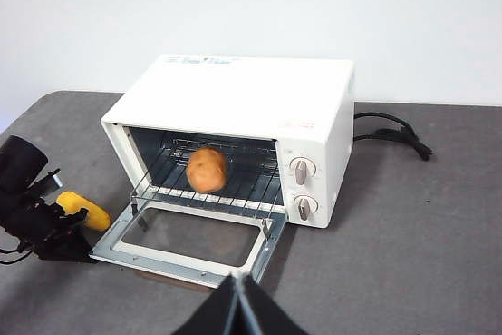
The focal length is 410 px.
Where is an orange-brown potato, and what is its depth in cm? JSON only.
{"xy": [207, 162], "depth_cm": 63.2}
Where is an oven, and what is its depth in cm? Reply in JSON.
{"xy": [282, 137], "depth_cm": 54.3}
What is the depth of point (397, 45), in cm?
80.1
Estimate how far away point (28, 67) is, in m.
1.142
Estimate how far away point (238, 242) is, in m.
0.697
